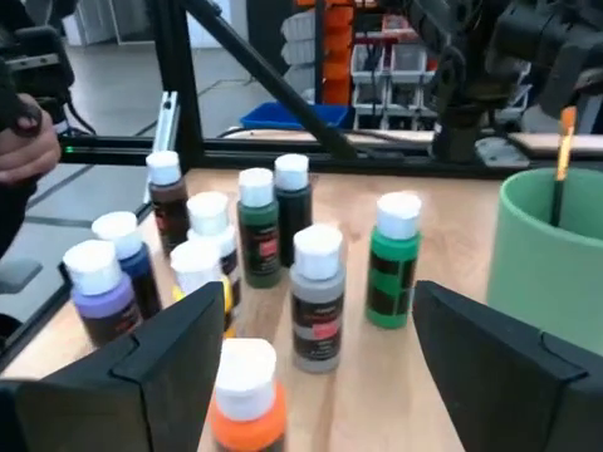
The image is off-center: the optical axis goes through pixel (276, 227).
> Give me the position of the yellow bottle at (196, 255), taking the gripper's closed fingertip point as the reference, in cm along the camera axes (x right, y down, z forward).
(-5.5, -0.4, 11.7)
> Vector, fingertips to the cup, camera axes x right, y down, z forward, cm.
(13.4, 0.7, 8.7)
